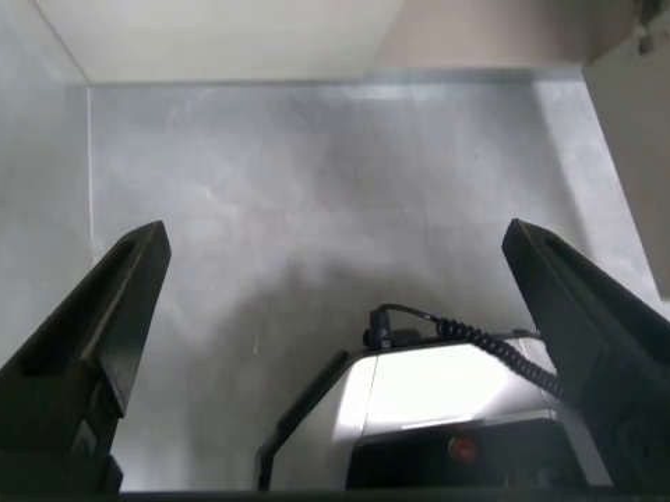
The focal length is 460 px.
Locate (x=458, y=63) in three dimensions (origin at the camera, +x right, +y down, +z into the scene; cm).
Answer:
(18.9, -28.9, 71.5)

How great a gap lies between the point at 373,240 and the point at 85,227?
1.512 feet

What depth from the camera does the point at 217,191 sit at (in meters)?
0.735

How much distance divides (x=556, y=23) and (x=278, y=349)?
27.65 inches

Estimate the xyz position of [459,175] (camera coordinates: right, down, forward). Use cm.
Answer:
(22.2, -13.6, 83.1)

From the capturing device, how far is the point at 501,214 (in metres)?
0.844

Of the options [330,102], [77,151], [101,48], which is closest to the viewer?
[101,48]

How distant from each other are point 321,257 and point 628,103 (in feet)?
1.780

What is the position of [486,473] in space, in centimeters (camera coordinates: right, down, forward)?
(17.5, 25.7, 53.3)

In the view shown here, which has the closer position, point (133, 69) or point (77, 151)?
point (133, 69)

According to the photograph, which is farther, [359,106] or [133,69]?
[359,106]

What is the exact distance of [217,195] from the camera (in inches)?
28.94

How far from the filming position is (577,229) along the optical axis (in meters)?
0.880

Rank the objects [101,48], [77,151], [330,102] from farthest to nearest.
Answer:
1. [330,102]
2. [77,151]
3. [101,48]

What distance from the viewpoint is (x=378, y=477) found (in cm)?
51.0

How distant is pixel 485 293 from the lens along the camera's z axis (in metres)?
0.833

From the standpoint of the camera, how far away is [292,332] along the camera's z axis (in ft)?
2.492

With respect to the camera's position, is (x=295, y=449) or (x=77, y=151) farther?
(x=77, y=151)

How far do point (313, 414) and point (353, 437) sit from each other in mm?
53

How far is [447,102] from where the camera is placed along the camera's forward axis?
835 millimetres

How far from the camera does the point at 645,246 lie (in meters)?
0.773

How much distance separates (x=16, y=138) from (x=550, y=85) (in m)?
0.876

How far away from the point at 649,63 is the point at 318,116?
0.499m
